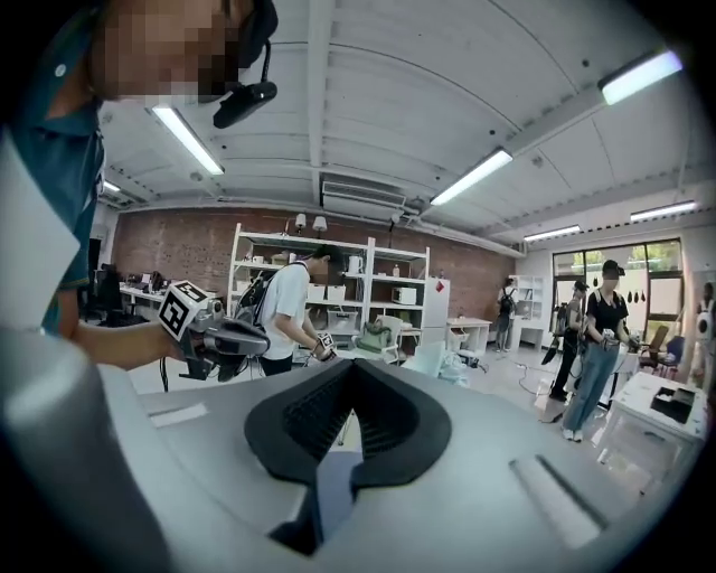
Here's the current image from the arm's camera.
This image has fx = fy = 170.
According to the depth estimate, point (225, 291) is 2.93 m from the camera.
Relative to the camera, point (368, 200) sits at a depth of 2.66 m.
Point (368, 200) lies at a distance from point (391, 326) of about 2.02 m.
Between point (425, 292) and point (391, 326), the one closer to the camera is point (391, 326).
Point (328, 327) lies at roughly 2.55 m from the camera.
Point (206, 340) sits 0.23 m from the camera.
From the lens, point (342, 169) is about 2.23 m away.
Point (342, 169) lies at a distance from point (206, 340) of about 2.65 m.
